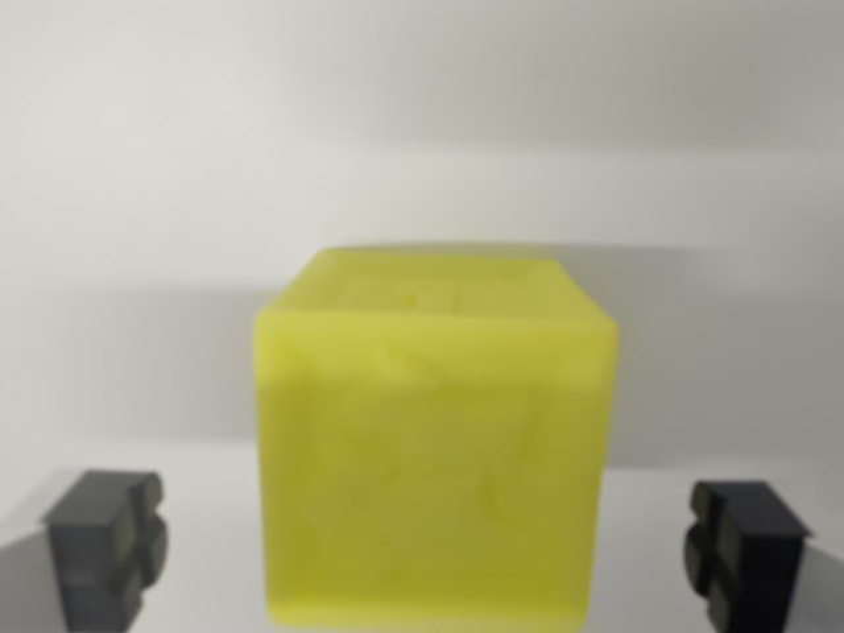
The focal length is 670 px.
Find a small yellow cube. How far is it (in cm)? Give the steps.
Location: (435, 388)
Edge pixels: (258, 438), (604, 444)
Span in the image = √((604 - 258)² + (444 - 438)²) = 346 px
True span ≈ 5.3 cm
Depth = focal length × true span / span in the image = 670 × 5.3 / 346 = 10.3 cm
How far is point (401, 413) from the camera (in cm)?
10.3
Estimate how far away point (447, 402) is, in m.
0.102
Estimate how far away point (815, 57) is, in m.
0.140
